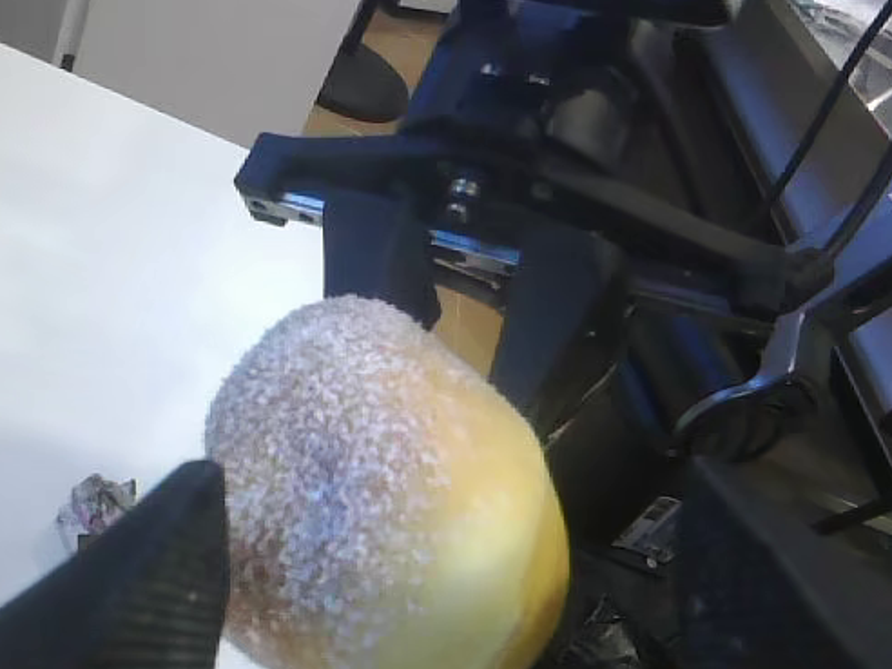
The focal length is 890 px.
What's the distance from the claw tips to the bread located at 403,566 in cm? Roughly 2.5 cm.
